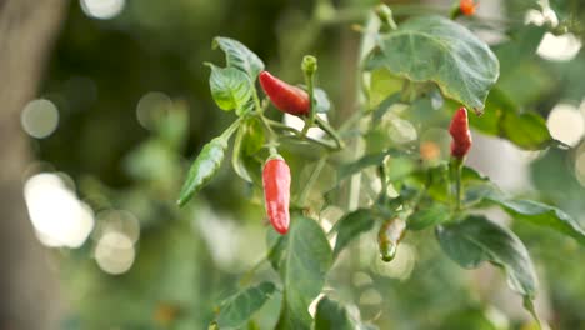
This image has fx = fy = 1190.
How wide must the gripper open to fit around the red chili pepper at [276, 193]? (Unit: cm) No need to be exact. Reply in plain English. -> The width across the red chili pepper at [276, 193] works out to 1 cm.
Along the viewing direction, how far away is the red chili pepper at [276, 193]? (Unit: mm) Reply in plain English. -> The red chili pepper at [276, 193] has a depth from the camera of 510 mm.
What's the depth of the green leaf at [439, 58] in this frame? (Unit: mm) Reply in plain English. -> From the lens, the green leaf at [439, 58] is about 545 mm away.
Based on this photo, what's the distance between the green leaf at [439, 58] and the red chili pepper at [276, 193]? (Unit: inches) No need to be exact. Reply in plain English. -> The red chili pepper at [276, 193] lies at a distance from the green leaf at [439, 58] of about 4 in.
